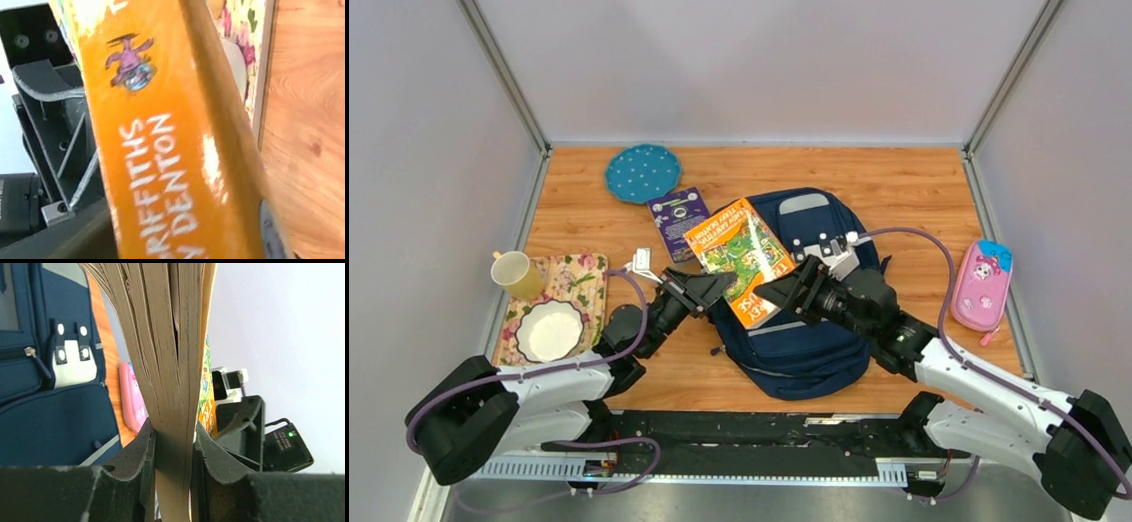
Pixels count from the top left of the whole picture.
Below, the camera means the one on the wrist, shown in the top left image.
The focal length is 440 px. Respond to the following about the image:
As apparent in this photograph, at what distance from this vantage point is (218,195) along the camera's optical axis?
81mm

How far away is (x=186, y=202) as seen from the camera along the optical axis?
0.082 m

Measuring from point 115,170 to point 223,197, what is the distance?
22 mm

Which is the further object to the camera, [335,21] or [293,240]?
[293,240]

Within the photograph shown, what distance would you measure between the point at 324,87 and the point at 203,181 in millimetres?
355

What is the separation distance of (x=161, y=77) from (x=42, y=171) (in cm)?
17.7

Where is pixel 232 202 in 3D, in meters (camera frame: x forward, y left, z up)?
(0.080, -0.011, -0.014)

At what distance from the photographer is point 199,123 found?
86 millimetres

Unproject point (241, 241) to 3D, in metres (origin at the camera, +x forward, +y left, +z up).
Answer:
(0.078, -0.013, -0.021)

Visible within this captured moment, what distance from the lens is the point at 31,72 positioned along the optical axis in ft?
0.854

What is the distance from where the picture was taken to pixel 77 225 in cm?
10.9

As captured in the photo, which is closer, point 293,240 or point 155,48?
point 155,48

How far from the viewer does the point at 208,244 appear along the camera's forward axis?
0.079m

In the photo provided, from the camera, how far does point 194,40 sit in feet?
0.299

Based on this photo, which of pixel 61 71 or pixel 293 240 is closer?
pixel 61 71

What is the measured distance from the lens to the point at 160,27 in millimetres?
93

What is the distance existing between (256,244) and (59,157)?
0.579 ft
